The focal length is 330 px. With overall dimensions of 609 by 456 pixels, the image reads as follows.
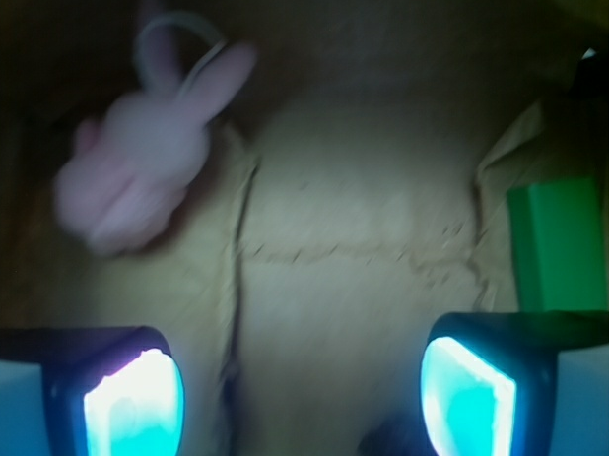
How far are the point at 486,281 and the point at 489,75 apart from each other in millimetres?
89

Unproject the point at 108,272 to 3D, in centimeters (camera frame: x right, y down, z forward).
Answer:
(-9.0, 2.1, 14.3)

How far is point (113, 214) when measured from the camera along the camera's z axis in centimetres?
11.2

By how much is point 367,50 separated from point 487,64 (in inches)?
2.08

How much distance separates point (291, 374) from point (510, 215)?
112 mm

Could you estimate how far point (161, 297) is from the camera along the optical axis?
14.0 centimetres

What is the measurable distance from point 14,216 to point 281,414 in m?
0.146

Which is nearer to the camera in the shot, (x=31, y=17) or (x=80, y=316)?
(x=31, y=17)

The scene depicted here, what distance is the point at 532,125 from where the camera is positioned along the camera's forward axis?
119mm

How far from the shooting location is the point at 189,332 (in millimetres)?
137

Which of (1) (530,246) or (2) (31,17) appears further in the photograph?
(1) (530,246)

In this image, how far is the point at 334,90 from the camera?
14.7 centimetres

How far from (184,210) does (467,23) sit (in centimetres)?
13.8

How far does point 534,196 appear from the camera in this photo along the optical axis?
4.76 inches

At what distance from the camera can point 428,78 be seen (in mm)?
144

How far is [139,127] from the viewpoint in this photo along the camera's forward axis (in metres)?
0.107

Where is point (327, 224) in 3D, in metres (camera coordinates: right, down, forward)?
(0.010, -0.002, 0.144)

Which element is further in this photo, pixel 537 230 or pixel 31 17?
pixel 537 230

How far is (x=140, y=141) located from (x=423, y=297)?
0.125m

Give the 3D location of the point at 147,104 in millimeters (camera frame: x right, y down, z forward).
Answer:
(-54, -42, 107)

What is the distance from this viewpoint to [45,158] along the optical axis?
140 millimetres
